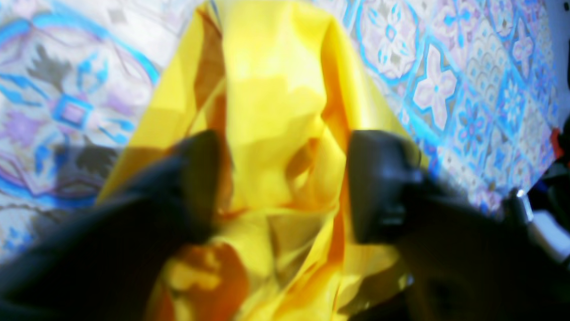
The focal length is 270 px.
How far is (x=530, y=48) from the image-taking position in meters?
0.419

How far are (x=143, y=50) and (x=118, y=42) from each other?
0.012 meters

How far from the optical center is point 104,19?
135 mm

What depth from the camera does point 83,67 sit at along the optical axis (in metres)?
0.131

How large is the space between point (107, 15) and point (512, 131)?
0.494 meters

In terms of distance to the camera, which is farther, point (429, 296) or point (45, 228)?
point (45, 228)

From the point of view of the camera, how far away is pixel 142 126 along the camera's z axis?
0.145 meters

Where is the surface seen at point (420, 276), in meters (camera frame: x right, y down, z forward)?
(0.038, 0.032, 0.073)

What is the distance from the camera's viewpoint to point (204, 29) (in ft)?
0.518

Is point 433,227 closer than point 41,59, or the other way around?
point 433,227

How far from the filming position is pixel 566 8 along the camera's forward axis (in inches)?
20.18

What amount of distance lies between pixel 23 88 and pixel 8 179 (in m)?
0.041

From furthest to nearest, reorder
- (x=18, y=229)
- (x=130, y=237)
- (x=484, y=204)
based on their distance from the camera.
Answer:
(x=484, y=204), (x=18, y=229), (x=130, y=237)

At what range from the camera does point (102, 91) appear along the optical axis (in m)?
0.135

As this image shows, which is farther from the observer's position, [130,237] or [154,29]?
[154,29]

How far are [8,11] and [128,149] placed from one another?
74 mm

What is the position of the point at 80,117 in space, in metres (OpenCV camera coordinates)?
(-0.098, -0.020, 0.132)

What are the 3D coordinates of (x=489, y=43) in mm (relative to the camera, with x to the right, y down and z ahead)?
(267, -153, 344)

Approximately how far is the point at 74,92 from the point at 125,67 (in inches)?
1.00

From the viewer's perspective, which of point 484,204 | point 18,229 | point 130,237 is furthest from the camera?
point 484,204

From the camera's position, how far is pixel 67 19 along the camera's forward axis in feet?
0.419

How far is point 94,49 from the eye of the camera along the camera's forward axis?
133 mm

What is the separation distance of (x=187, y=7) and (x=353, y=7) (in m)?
0.136
